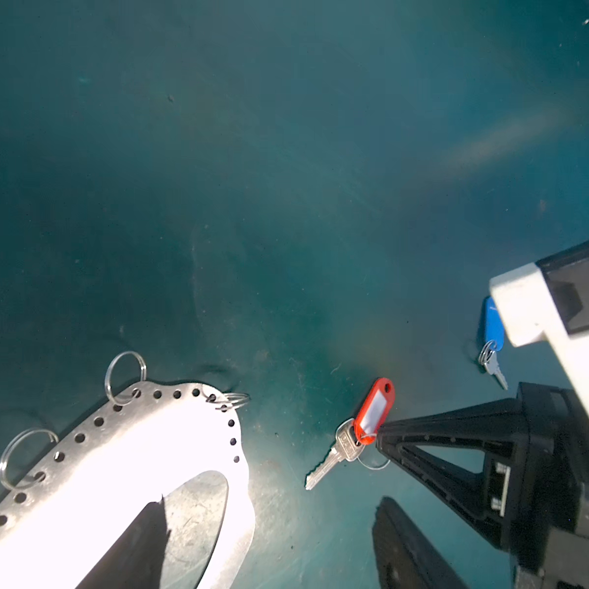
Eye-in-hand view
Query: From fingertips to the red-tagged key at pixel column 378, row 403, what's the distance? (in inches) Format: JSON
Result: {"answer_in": 6.2}
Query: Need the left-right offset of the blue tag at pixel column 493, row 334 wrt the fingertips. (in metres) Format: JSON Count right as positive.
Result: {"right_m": 0.206}
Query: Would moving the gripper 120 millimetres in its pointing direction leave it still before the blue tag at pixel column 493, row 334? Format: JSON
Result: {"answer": true}
